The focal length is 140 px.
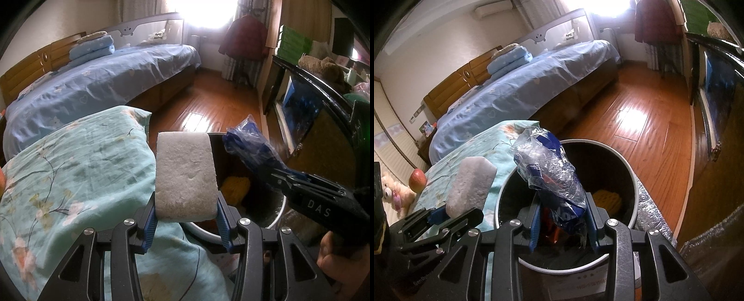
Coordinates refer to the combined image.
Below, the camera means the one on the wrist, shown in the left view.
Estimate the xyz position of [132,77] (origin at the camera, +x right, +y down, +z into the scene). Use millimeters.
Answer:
(-278, -415, 603)

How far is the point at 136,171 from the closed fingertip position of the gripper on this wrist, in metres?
0.082

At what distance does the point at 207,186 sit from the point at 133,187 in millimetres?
94

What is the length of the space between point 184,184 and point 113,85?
634 mm

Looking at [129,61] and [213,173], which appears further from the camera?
[129,61]

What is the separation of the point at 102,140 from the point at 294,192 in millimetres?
268

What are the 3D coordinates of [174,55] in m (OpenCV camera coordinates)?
(-0.100, -0.816, 0.904)

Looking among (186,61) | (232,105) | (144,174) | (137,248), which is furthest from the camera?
(232,105)

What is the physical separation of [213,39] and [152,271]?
8.325 feet

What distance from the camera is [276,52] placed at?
816 millimetres

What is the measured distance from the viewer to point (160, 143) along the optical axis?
0.370 ft

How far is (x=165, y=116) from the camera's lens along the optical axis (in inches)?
42.85

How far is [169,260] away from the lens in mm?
111

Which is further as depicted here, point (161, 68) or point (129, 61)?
point (161, 68)

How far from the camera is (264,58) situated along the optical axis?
1.258 metres

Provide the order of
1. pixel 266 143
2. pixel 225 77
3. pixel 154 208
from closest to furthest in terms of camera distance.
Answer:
pixel 154 208, pixel 266 143, pixel 225 77

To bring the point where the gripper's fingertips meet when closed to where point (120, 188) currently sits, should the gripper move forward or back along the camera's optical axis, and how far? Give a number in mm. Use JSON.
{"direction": "forward", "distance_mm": 30}

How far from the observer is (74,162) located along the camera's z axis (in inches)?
7.05

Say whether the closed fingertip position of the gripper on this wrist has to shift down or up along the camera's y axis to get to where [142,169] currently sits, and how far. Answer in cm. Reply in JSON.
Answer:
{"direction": "up", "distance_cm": 2.1}

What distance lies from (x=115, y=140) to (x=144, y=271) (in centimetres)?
19.3

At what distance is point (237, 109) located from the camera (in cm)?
127.3

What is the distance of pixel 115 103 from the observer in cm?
56.9

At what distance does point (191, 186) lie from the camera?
0.097 meters

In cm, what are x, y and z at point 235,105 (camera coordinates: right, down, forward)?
(48.4, -53.8, 132.7)

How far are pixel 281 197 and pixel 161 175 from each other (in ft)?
0.654

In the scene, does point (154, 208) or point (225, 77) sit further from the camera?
point (225, 77)

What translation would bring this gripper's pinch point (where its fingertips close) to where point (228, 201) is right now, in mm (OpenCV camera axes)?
(81, 49, 134)
